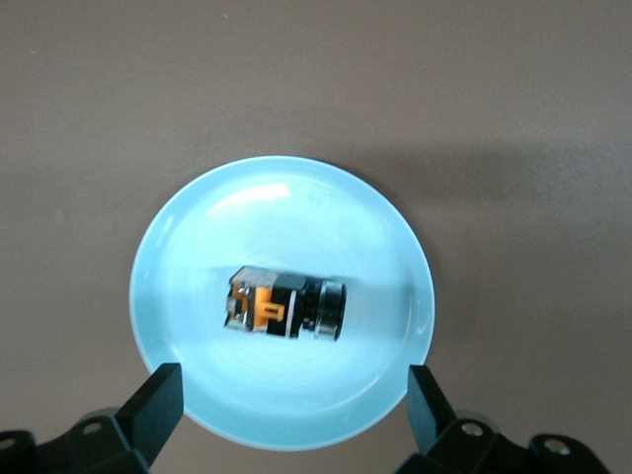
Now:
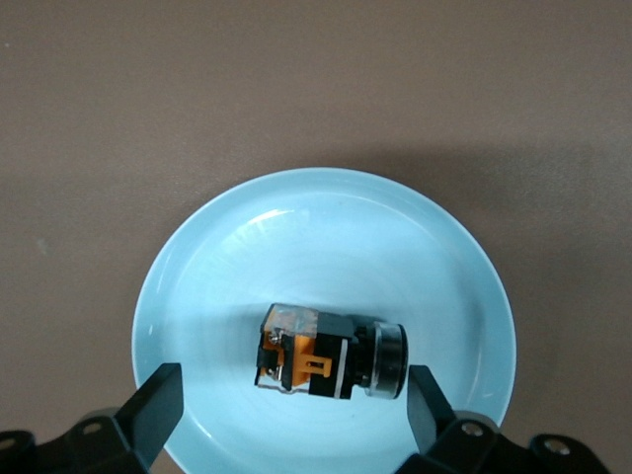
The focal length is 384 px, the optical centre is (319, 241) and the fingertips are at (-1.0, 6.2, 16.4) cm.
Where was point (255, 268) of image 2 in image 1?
[230, 236]
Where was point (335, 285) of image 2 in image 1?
[295, 253]
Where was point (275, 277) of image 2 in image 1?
[246, 245]
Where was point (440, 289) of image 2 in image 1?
[379, 258]
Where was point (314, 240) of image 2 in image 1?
[279, 215]
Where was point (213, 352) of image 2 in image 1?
[195, 303]
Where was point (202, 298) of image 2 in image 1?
[187, 261]
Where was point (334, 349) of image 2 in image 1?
[286, 298]
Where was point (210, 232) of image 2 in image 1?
[194, 206]
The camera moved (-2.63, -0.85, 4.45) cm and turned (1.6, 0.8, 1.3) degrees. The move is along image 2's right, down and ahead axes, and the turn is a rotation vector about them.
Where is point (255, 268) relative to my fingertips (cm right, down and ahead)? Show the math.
Match in image 1: (230, 236)
Lens distortion: small
Corrected for the turn = (230, 236) rotated by (-1.6, -0.8, -1.3) degrees = (224, 249)
Disparity in x = 224 − 255 = -31 px
Pixels from centre = 224 − 319 = -95 px
Depth = (focal length × move right − pixels from centre × move ahead) / disparity = (384 × (-2.63) − (-95) × 4.45) / (-31) = (-1009.92 − (-422.75)) / (-31) = -587.17 / (-31) = 18.9 cm
Right of the camera = (x − centre x) × depth / focal length = (255 − 319) × 18.9 / 384 = -3.1 cm
Down from the camera = (y − centre y) × depth / focal length = (268 − 241) × 18.9 / 384 = 1.3 cm
Offset = (right, down, depth) − fingertips = (-3.1, 1.3, 18.9) − (-1.0, 6.2, 16.4) = (-2.1, -4.9, 2.5) cm
Is that point where the fingertips would close? no
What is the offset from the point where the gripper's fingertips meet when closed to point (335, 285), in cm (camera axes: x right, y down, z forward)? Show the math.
Match in image 1: (295, 253)
Lens distortion: small
Corrected for the turn = (295, 253) rotated by (-1.6, -0.8, -1.3) degrees = (290, 264)
Disparity in x = 290 − 335 = -45 px
Pixels from centre = 290 − 319 = -29 px
Depth = (focal length × move right − pixels from centre × move ahead) / disparity = (384 × (-2.63) − (-29) × 4.45) / (-45) = (-1009.92 − (-129.05)) / (-45) = -880.87 / (-45) = 19.6 cm
Right of the camera = (x − centre x) × depth / focal length = (335 − 319) × 19.6 / 384 = 0.8 cm
Down from the camera = (y − centre y) × depth / focal length = (285 − 241) × 19.6 / 384 = 2.2 cm
Offset = (right, down, depth) − fingertips = (0.8, 2.2, 19.6) − (-1.0, 6.2, 16.4) = (1.8, -4.0, 3.2) cm
Is that point where the fingertips would close? no
